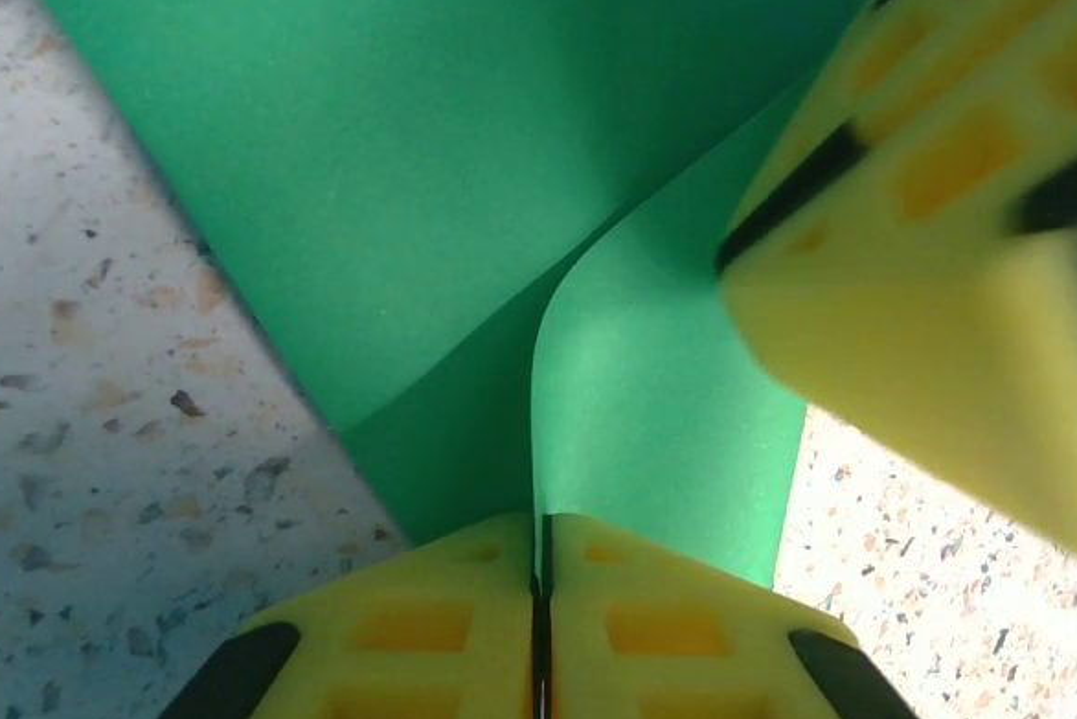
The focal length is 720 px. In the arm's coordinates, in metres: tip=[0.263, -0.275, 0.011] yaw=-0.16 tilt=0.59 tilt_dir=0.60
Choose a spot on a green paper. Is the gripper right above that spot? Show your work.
Green paper: pixel (405, 70)
Where the gripper would land: (535, 542)
Offset right in the image ≈ -0.018 m
Offset up in the image ≈ 0.059 m
Image right, in the arm's axes = (cos(yaw), sin(yaw)) = (cos(-0.16), sin(-0.16)) = (0.987, -0.159)
Image up, in the arm's axes = (-sin(yaw), cos(yaw)) = (0.159, 0.987)
Move = offset right * image right + offset up * image up = -0.018 * (0.987, -0.159) + 0.059 * (0.159, 0.987) = (-0.008, 0.061) m
Goal = tip + move = (0.263, -0.275) + (-0.008, 0.061) = (0.255, -0.214) m
Length of the move = sqrt((-0.008)^2 + 0.061^2) = 0.062 m
Lined up (within 0.02 m)? 0.062 >= 0.02, so no
